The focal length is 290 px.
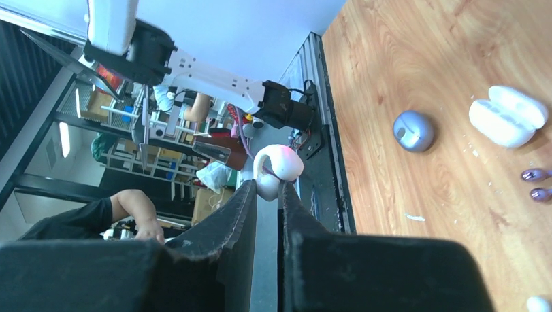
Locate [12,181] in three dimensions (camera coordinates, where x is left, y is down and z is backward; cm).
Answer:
(334.0, 32.8, -366.8)

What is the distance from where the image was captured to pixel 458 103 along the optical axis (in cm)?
35.7

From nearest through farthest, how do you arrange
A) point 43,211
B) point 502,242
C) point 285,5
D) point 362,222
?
1. point 502,242
2. point 362,222
3. point 285,5
4. point 43,211

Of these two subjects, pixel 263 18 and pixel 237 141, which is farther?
pixel 237 141

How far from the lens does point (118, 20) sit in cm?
39.3

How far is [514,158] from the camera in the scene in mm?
286

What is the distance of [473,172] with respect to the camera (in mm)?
320

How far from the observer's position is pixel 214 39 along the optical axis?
0.870 meters

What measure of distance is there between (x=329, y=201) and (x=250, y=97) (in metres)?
0.258

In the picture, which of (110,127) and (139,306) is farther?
(110,127)

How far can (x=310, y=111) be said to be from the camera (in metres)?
0.670

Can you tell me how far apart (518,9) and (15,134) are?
5.125 meters

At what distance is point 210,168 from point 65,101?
2.673 m

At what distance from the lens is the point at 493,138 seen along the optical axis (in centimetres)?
29.0

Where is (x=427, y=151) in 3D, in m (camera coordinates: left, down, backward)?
(-0.199, -0.005, -0.383)

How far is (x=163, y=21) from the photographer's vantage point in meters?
0.820

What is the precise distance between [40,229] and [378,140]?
3.422 ft

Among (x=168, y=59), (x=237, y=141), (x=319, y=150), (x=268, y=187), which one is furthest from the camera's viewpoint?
(x=237, y=141)

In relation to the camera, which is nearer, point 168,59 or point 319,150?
point 168,59

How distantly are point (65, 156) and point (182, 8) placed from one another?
4.434 m

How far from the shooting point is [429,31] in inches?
16.85

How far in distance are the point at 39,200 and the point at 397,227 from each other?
15.749ft

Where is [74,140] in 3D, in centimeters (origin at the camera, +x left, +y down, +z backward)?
(300.9, -23.4, -432.2)
